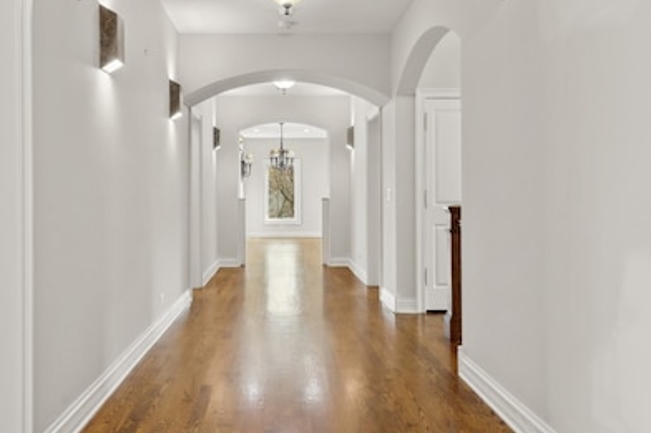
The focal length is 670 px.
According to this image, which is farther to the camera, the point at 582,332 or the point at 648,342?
the point at 582,332

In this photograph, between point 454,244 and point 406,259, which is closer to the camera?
point 454,244

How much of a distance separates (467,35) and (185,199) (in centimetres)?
370

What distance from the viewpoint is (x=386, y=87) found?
21.0 ft

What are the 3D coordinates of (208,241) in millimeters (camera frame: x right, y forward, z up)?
(-1565, 8805, -332)

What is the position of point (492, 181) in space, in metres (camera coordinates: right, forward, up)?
(0.85, 3.46, 0.18)

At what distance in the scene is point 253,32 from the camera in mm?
6207

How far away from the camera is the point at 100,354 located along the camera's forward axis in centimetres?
339

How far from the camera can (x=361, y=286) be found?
802 cm

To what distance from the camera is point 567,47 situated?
2556 millimetres

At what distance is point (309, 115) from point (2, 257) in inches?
317

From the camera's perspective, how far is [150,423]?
3075 mm

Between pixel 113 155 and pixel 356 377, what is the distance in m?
1.90

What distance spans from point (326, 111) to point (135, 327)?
6.49 m

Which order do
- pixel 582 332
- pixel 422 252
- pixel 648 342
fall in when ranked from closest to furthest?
pixel 648 342, pixel 582 332, pixel 422 252

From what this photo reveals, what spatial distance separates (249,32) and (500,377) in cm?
412

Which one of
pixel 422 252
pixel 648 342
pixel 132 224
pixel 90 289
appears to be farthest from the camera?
pixel 422 252

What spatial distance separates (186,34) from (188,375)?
140 inches

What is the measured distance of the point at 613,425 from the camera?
7.31 ft

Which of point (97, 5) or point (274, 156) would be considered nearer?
point (97, 5)

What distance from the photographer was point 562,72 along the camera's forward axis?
2.60 m

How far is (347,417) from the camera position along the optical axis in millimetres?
3202

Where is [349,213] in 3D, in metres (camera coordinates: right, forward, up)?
(0.37, 10.43, 0.05)
